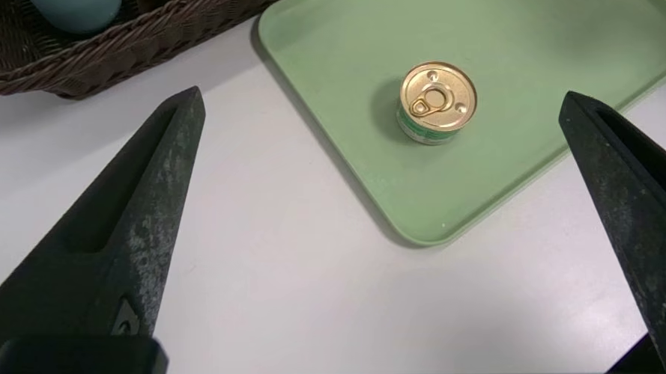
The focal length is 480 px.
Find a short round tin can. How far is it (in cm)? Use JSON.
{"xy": [437, 93], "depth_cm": 40.5}
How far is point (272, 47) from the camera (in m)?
0.450
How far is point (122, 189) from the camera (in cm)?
8.8
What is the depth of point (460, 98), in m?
0.404
